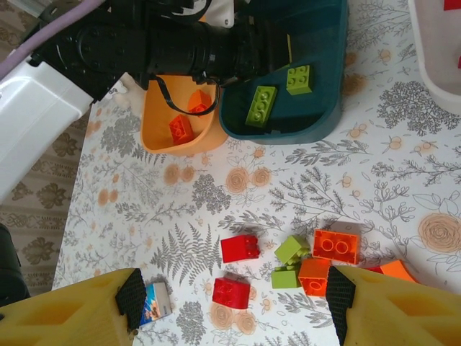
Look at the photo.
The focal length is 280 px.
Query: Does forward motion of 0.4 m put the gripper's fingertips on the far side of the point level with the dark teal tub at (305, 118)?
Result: Yes
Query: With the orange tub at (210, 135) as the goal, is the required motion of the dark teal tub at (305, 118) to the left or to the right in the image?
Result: Left
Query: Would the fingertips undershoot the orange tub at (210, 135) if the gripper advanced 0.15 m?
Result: Yes
